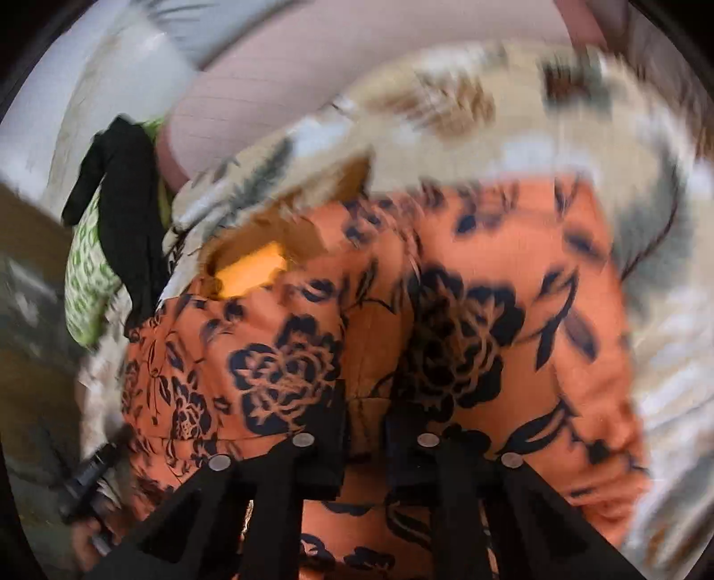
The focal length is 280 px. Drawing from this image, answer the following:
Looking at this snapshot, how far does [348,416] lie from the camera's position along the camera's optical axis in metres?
0.093

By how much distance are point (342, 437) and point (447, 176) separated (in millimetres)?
164

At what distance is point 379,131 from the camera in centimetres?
20.7

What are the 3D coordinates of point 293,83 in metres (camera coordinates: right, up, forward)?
(-0.087, 0.294, 0.249)

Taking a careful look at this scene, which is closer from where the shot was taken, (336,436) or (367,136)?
(336,436)

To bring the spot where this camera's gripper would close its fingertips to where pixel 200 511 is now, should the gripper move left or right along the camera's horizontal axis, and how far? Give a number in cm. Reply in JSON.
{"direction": "left", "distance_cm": 4.0}

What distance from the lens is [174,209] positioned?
0.348 metres

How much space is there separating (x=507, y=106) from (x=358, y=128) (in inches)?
5.55

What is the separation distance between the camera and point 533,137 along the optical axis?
0.138m

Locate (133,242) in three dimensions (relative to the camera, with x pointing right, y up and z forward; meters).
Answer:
(-0.377, 0.119, 0.323)

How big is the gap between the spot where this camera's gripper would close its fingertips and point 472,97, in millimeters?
259

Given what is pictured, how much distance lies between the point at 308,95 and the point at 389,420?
36.3 cm

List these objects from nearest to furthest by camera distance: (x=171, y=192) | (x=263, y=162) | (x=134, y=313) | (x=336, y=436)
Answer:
(x=336, y=436), (x=263, y=162), (x=134, y=313), (x=171, y=192)

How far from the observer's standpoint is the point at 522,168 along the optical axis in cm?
13.5

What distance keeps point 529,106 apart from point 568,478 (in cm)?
25.9

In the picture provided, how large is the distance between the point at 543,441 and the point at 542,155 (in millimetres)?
171

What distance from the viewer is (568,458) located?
6.8cm

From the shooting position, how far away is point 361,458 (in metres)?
0.092

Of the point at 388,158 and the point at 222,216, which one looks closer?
the point at 388,158

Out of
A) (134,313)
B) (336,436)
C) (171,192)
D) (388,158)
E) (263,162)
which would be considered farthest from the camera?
(171,192)

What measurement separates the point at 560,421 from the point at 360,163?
218 mm

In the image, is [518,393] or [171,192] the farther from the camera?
[171,192]

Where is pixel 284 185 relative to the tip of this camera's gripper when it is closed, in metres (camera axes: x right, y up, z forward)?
(-0.075, 0.160, 0.106)

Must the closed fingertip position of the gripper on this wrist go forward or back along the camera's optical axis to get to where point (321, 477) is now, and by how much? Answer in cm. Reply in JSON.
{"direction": "back", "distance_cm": 6.5}

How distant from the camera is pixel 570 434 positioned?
0.233 feet

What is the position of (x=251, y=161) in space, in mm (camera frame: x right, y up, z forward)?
(-137, 188, 280)

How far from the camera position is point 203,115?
285 mm
